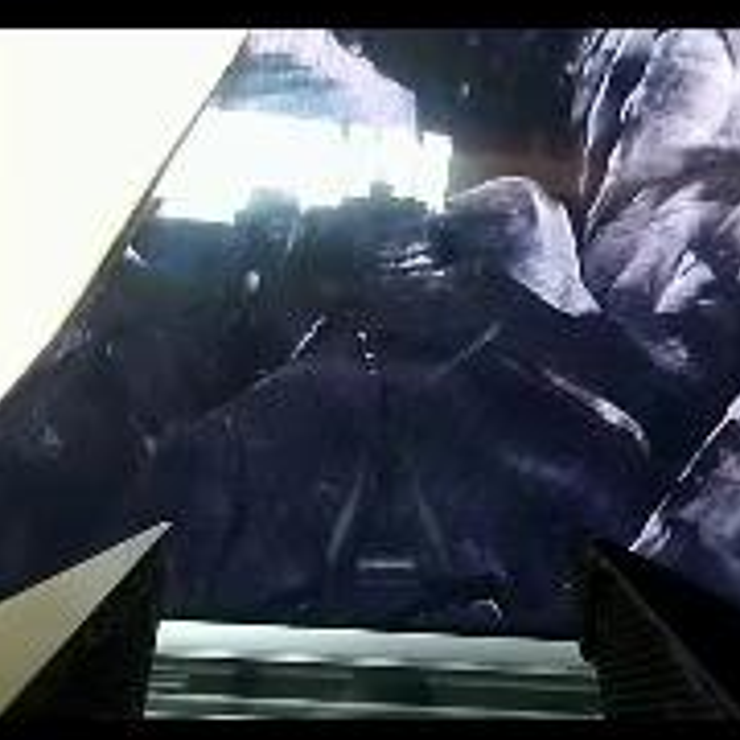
closest to lens, the point at (441, 647) or the point at (166, 162):
point at (166, 162)
farther item, the point at (191, 565) vs the point at (466, 108):
point at (191, 565)
point-to-point distance the point at (532, 343)–the point at (191, 565) (m):
0.129
the point at (598, 417) → the point at (285, 589) length (m):
0.113
depth to the point at (598, 417) (m):
0.294
the point at (285, 589) distance from lens (m):
0.316
the point at (532, 343) range from camera (m):
0.287
